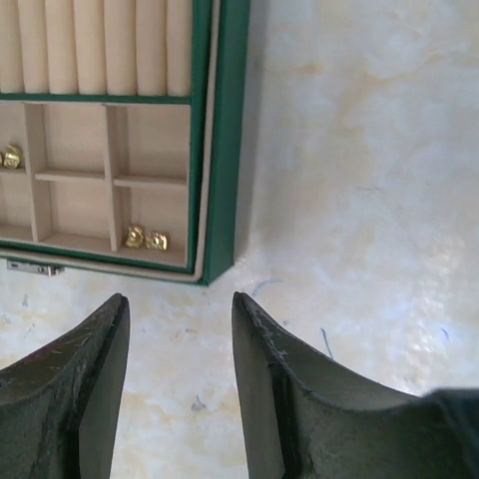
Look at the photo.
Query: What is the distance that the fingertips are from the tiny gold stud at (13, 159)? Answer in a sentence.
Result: From the end effector fingertips to the tiny gold stud at (13, 159) it is 16.6 centimetres.
